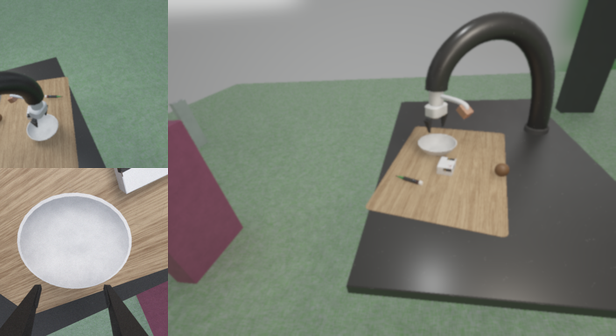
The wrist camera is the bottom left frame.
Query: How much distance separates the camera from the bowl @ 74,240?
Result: Looks like 19.5 cm.
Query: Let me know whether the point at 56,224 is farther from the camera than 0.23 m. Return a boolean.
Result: false
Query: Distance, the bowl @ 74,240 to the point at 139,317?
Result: Somewhere around 217.3 cm.
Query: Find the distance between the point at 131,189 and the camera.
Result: 13.6 cm or so.
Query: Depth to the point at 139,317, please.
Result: Estimated at 195.8 cm.
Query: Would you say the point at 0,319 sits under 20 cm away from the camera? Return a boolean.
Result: false
